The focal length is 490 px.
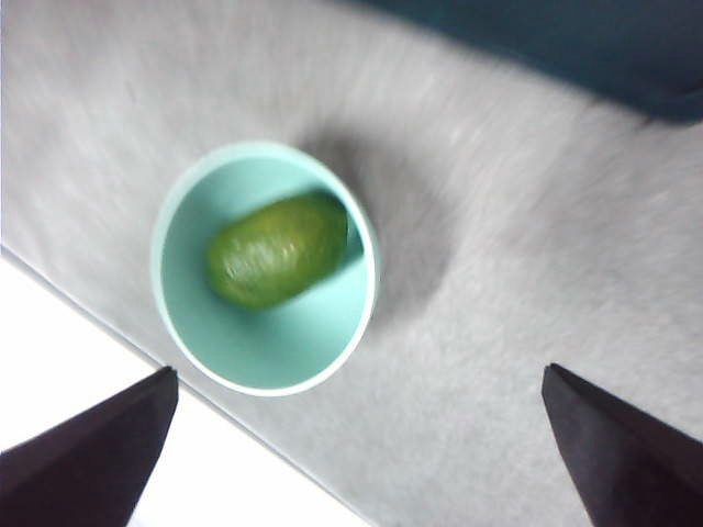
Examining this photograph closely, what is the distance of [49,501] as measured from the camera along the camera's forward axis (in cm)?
8.0

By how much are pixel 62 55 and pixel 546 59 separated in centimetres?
31.9

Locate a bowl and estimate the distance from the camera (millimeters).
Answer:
[264,363], 255 millimeters

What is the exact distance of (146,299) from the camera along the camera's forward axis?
33.0 cm

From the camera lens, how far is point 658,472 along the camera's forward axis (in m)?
0.081

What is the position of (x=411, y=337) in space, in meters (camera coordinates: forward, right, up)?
(0.271, 0.028, -0.041)

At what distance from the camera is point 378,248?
27.3 centimetres

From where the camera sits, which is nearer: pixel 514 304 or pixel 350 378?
pixel 514 304

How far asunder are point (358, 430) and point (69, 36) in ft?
1.073

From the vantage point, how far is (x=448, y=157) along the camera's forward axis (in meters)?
0.259

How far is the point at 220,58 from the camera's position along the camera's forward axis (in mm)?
302

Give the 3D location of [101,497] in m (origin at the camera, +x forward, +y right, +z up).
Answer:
(0.093, -0.049, -0.044)

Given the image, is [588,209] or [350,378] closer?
[588,209]

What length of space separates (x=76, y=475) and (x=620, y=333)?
22.8 cm

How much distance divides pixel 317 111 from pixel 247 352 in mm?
140

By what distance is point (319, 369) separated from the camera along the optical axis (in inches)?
9.44

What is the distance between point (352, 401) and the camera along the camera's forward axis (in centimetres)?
28.5

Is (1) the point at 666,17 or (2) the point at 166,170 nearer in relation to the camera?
(1) the point at 666,17
